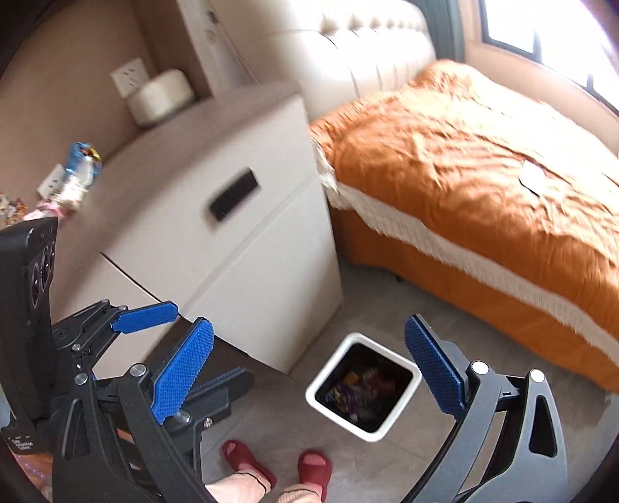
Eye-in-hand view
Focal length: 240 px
The direct distance between the white nightstand seen at x=248, y=248 and the bin seen at x=337, y=416 works out to 41 centimetres.
Of point x=274, y=411 and point x=498, y=150, nearest the camera position is point x=498, y=150.
Depth comparison of point x=480, y=192 and the white nightstand seen at x=248, y=248: the farther is point x=480, y=192.
From the viewpoint of this photo, the bin seen at x=337, y=416 is 43 centimetres away.
Between point x=226, y=223 and point x=270, y=283, the nearer to the camera turns out to be point x=226, y=223.
The real-world distance between point x=274, y=411 and point x=248, y=271 is approximately 62 centimetres.
Measured point to point, point x=281, y=298 and point x=226, y=223 are 23 centimetres apart.
Along the camera's viewing axis, point x=281, y=298 is 48 centimetres out.
